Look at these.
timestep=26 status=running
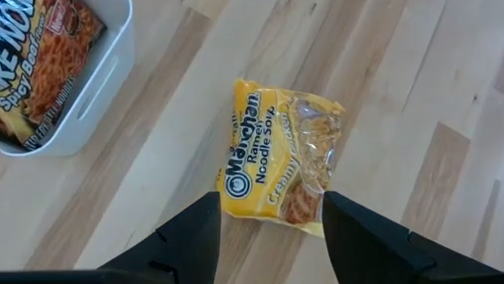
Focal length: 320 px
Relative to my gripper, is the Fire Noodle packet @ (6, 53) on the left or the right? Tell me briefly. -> Left.
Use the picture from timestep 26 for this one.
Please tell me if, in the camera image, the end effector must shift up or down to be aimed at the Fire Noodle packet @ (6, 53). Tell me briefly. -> Up, in the camera frame.
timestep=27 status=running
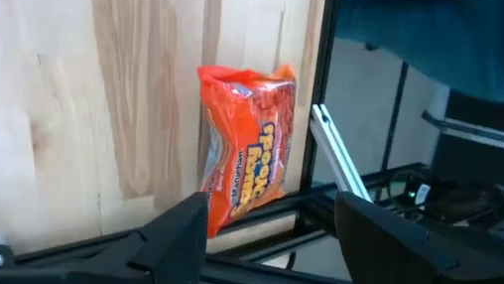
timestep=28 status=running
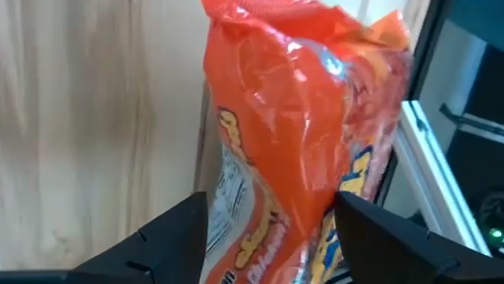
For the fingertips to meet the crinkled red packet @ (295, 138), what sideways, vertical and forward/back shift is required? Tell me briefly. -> Move 0 cm to the right, 3 cm up and 2 cm back.
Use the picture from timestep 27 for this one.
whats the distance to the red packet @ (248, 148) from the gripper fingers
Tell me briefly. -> Estimated at 15 cm.
